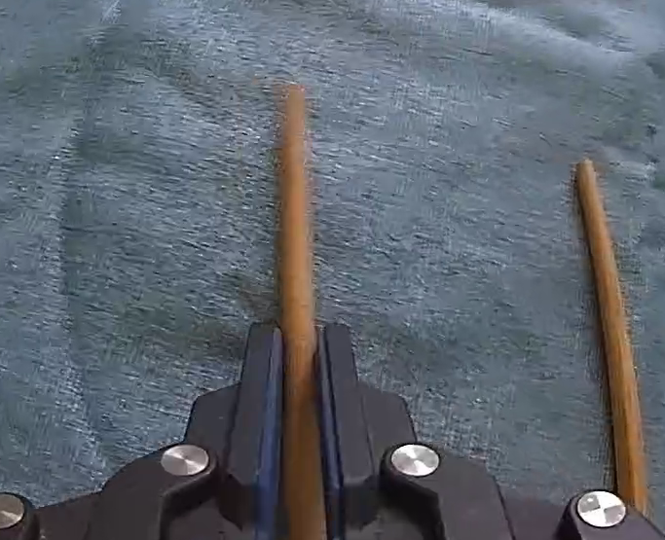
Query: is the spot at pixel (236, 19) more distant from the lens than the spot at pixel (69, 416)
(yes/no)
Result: yes
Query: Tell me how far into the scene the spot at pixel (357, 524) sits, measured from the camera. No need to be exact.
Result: 3 in
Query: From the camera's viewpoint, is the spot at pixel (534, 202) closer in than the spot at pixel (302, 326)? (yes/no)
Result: no
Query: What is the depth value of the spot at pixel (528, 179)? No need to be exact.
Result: 6 in
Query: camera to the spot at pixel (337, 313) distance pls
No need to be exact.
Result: 5 in
